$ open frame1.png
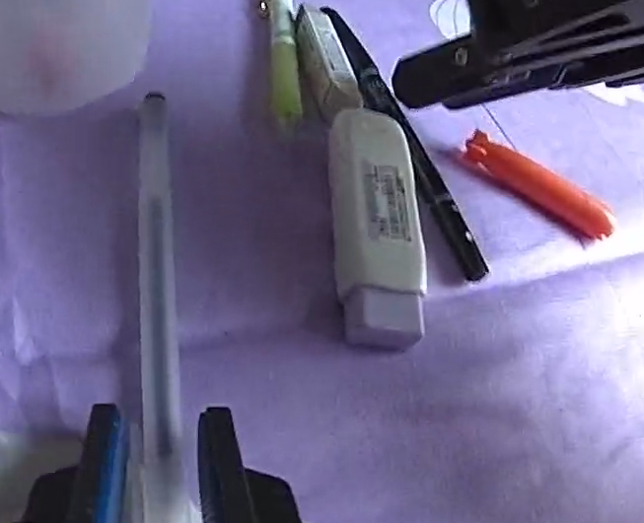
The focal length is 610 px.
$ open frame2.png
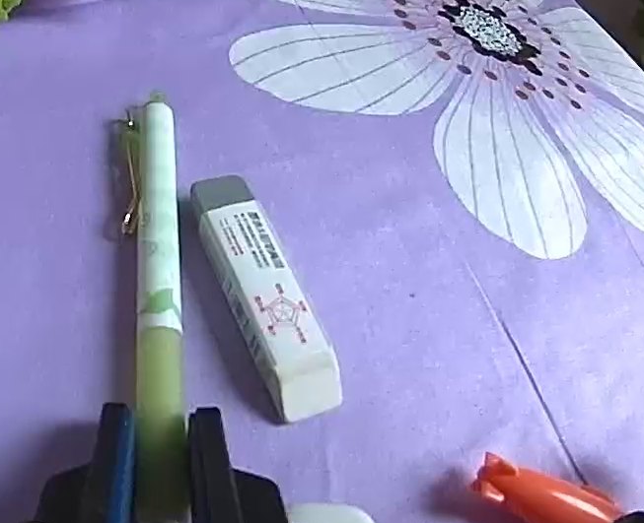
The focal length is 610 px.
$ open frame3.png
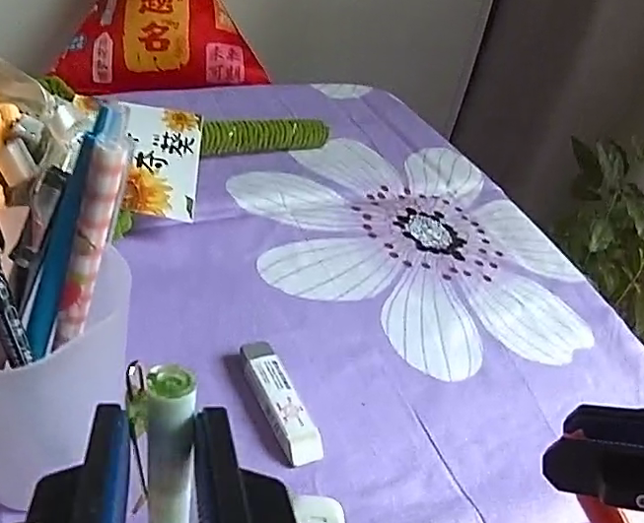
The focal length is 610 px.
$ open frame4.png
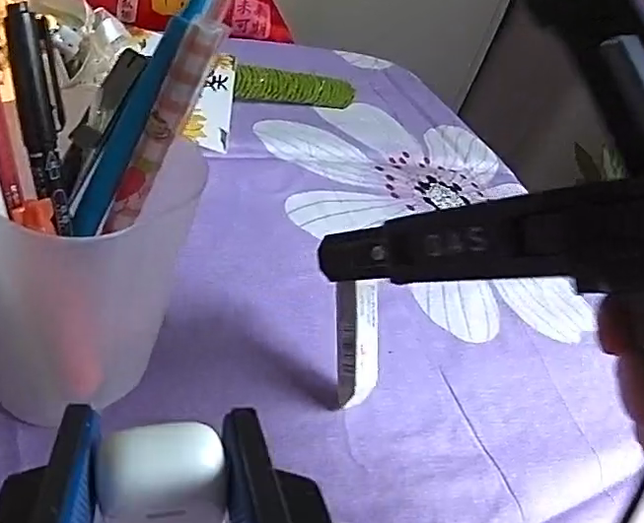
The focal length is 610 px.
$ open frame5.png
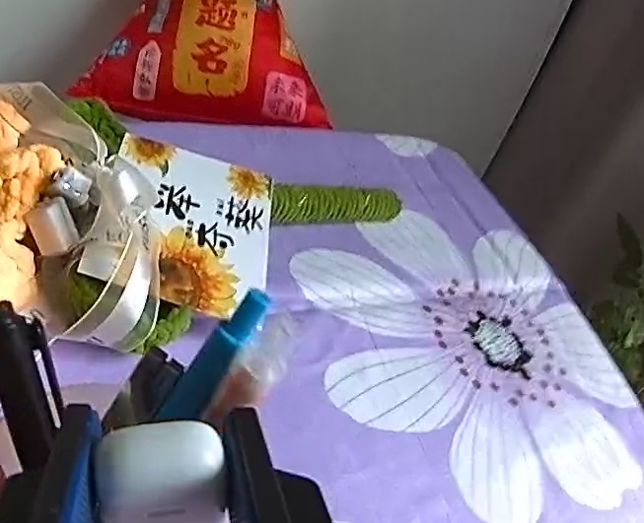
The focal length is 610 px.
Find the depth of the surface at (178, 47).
45.2 centimetres.

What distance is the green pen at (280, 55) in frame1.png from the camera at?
21.6 centimetres.

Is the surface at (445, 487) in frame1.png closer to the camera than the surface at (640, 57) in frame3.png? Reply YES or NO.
YES.

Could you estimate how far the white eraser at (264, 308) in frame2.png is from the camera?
13.7 centimetres.

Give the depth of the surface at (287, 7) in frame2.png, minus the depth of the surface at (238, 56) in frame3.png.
-30.6 centimetres.

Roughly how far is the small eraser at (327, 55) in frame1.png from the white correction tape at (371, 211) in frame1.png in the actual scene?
7.7 centimetres.

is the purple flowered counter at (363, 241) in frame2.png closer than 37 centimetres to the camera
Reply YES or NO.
YES.

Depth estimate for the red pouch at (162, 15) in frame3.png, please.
50.8 centimetres.

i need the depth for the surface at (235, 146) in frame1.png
19.1 centimetres.

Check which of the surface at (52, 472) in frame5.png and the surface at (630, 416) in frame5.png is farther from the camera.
The surface at (630, 416) in frame5.png.

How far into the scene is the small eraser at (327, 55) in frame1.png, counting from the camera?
21.4 centimetres.

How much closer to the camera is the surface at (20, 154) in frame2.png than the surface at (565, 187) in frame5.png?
75.3 centimetres.

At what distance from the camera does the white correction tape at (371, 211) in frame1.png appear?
16.8 centimetres.

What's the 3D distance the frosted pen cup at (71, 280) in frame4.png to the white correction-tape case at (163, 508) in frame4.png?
6.8 centimetres.

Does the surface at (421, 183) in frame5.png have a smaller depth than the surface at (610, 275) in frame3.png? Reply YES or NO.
YES.

